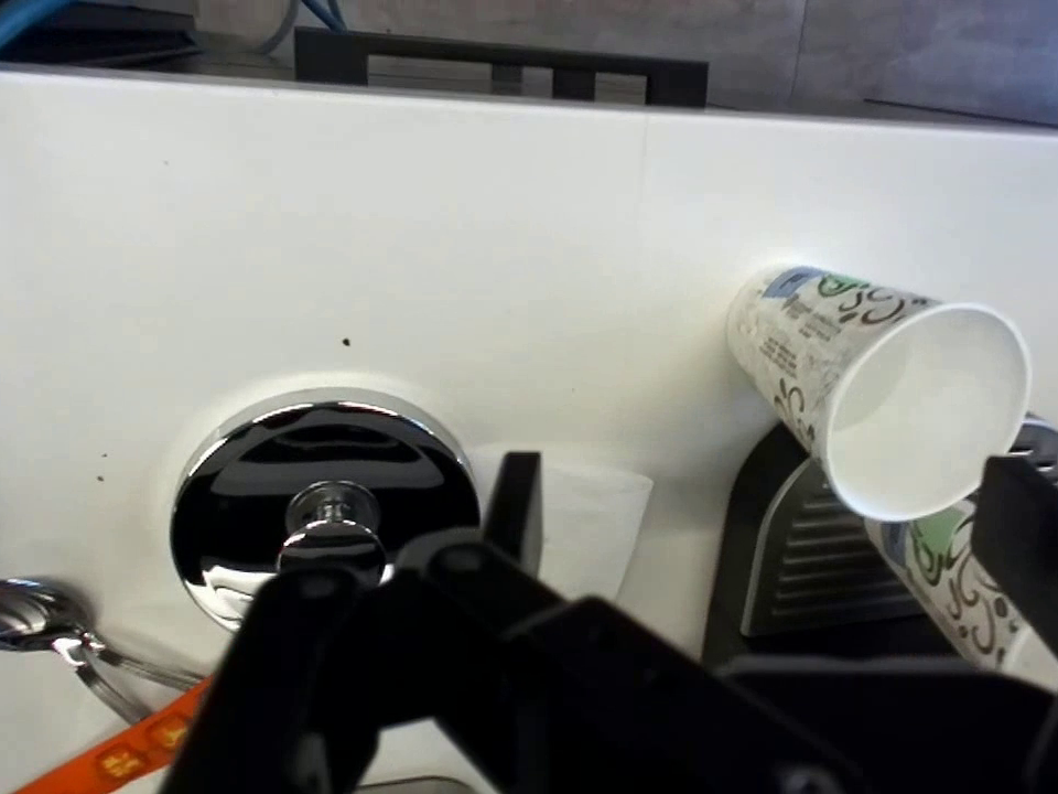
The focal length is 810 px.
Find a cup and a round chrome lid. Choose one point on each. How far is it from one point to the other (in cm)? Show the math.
Cup: pixel (889, 371), depth ≈ 37.2 cm
Round chrome lid: pixel (326, 478), depth ≈ 34.3 cm
Gap in the image plane ≈ 25.3 cm
Depth gap = 37.2 - 34.3 = 2.9 cm
Total distance = √(gap in the image plane² + depth gap²) = √(25.3² + 2.9²) = 25.5 cm
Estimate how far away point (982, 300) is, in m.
0.424
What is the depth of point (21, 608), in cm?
31.9
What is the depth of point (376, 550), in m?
0.357
